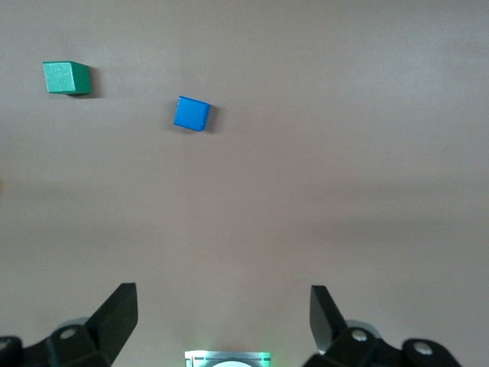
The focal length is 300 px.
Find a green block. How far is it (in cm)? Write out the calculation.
Pixel: (66, 76)
Edge pixels: (66, 61), (66, 93)
Span in the image = 93 - 61 = 32 px
Actual span ≈ 5.2 cm
Depth = focal length * actual span / span in the image = 300 * 5.2 / 32 = 48.8 cm
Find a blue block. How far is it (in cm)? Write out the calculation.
Pixel: (192, 112)
Edge pixels: (176, 110), (207, 117)
Span in the image = sqrt((207 - 176)^2 + (117 - 110)^2) = 32 px
Actual span ≈ 5.3 cm
Depth = focal length * actual span / span in the image = 300 * 5.3 / 32 = 49.7 cm
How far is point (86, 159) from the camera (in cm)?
57.3
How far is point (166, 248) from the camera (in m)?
0.615
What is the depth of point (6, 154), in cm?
57.1
